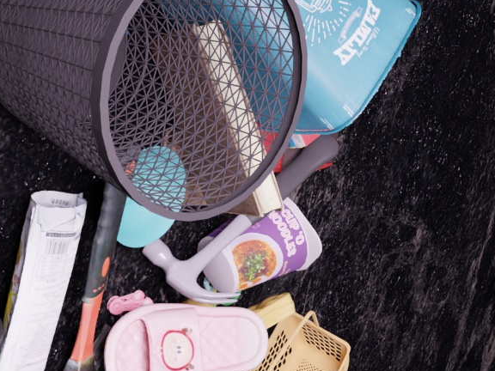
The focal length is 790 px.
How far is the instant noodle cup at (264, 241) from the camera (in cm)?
106.6
